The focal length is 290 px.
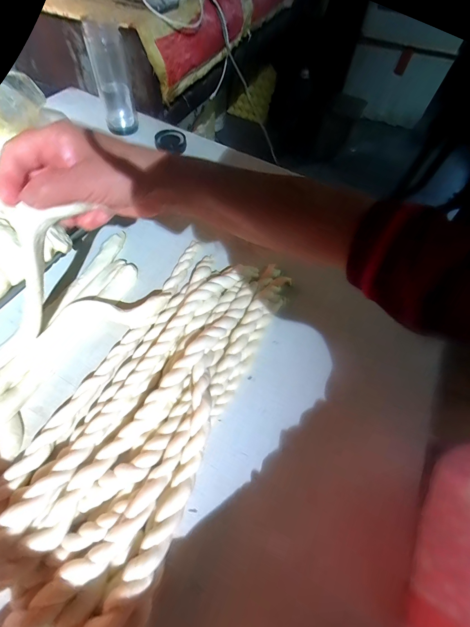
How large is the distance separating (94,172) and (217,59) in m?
0.790

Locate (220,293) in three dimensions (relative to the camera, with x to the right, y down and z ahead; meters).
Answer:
(-0.020, -0.029, 0.408)

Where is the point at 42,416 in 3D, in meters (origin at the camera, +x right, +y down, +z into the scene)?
(-0.221, 0.118, 0.329)

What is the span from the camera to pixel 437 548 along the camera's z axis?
247 mm

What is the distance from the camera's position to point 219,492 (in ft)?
1.007

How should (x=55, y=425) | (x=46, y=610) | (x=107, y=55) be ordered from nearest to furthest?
(x=46, y=610), (x=55, y=425), (x=107, y=55)

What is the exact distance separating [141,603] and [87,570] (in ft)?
0.185

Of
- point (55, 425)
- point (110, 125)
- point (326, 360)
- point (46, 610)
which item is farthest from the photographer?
point (110, 125)

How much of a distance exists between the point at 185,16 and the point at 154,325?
2.449ft

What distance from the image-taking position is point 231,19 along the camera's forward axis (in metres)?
0.788

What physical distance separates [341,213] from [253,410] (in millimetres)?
240

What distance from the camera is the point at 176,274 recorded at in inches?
16.98

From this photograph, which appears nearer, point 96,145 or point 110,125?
point 96,145

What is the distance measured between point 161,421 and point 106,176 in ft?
0.791

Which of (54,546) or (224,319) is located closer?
(54,546)

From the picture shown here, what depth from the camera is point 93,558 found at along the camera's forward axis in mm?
239

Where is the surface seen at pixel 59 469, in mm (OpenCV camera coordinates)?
(-167, 148, 273)

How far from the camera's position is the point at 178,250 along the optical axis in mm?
481

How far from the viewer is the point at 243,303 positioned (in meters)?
0.392

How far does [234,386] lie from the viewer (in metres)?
0.352

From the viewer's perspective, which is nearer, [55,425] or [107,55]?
[55,425]

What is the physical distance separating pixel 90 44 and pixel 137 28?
0.324ft

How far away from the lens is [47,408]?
33.4 centimetres
